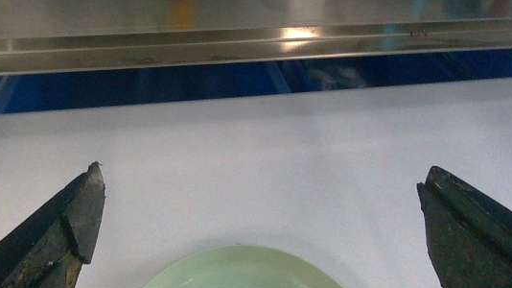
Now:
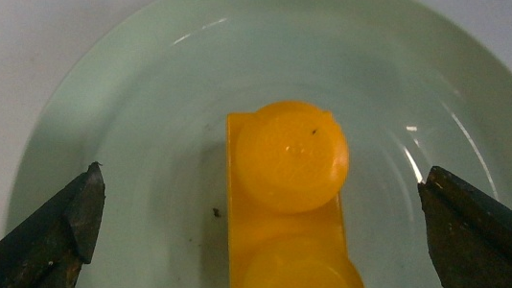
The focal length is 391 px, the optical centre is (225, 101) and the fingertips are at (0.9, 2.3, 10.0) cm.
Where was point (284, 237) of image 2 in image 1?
out of view
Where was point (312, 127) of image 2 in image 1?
out of view
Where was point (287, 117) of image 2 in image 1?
out of view
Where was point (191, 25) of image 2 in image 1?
[172, 287]
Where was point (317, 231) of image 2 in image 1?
out of view
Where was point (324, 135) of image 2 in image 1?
out of view
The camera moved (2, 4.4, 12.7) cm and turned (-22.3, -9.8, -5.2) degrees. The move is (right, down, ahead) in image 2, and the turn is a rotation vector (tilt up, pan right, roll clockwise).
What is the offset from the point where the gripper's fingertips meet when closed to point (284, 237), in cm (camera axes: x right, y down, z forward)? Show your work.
Match in image 1: out of view, so can't triangulate
Depth by eye ≈ 9.2 cm
Right of the camera = (x − centre x) × depth / focal length = (284 − 225) × 9.2 / 391 = 1.4 cm
Down from the camera = (y − centre y) × depth / focal length = (237 − 101) × 9.2 / 391 = 3.2 cm
Offset = (right, down, depth) − fingertips = (1.4, 3.2, 9.2) − (0.9, 2.3, 10.0) = (0.5, 0.9, -0.8) cm
Would the fingertips close on that exact spot? yes
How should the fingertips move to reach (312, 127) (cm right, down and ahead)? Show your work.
Match in image 1: out of view, so can't triangulate
Depth by eye ≈ 9.2 cm
Right of the camera = (x − centre x) × depth / focal length = (312 − 225) × 9.2 / 391 = 2.0 cm
Down from the camera = (y − centre y) × depth / focal length = (127 − 101) × 9.2 / 391 = 0.6 cm
Offset = (right, down, depth) − fingertips = (2.0, 0.6, 9.2) − (0.9, 2.3, 10.0) = (1.1, -1.7, -0.8) cm
Would the fingertips close on that exact spot? no
